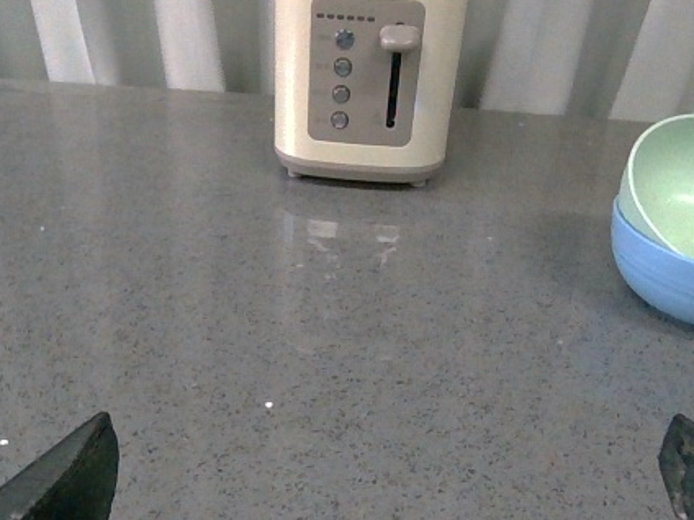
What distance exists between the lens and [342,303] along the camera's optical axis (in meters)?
0.411

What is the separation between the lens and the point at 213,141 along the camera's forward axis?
668 millimetres

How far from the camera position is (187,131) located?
2.266ft

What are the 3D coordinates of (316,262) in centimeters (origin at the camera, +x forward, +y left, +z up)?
(45.7, 2.1, -0.2)

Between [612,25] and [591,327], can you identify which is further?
[612,25]

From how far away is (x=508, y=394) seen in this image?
13.51 inches

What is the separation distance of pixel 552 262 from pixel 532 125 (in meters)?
0.340

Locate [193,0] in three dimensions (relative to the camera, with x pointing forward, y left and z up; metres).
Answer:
(0.769, 0.178, 0.301)

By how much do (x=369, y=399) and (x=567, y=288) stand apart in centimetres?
18.3

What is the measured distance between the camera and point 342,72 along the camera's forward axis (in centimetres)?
51.3

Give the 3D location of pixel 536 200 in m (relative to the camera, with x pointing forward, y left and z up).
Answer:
(0.574, -0.163, 0.051)

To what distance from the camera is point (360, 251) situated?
1.559 feet

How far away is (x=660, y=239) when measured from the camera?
1.225 feet

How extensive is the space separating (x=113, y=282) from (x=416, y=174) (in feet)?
0.872

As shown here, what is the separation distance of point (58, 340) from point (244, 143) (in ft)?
1.161

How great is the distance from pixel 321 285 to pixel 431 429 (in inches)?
5.67

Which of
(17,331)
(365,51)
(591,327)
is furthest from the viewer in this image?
(365,51)

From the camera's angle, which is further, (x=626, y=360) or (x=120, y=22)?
(x=120, y=22)

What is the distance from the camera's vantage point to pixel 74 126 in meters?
0.690

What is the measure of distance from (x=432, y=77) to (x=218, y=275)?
0.230 m

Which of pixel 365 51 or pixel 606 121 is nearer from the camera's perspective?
pixel 365 51

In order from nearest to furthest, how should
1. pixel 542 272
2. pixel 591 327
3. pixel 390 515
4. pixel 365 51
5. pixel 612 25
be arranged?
pixel 390 515 → pixel 591 327 → pixel 542 272 → pixel 365 51 → pixel 612 25

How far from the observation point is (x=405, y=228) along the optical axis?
512 millimetres
